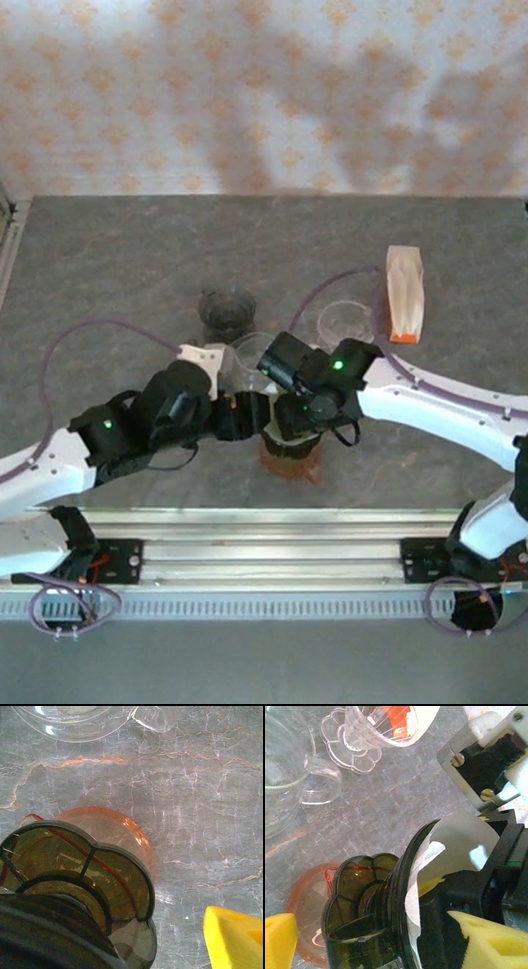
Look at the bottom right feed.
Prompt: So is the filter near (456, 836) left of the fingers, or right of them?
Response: Right.

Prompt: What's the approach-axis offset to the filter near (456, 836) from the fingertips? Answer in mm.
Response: About 51 millimeters.

